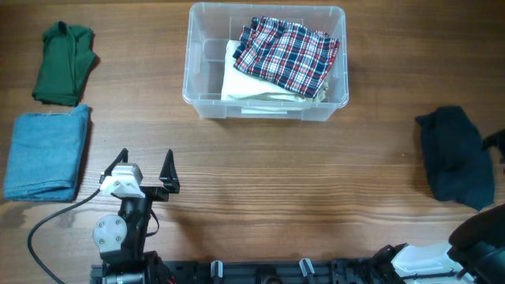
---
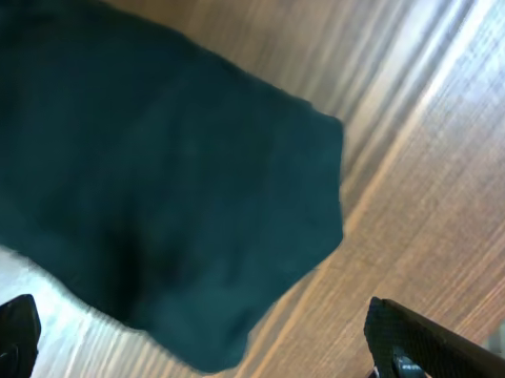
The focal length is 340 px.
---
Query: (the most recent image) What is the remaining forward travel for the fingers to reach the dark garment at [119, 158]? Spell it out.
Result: eighty-four millimetres
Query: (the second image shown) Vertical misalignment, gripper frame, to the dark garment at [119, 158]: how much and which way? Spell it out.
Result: sixteen millimetres up
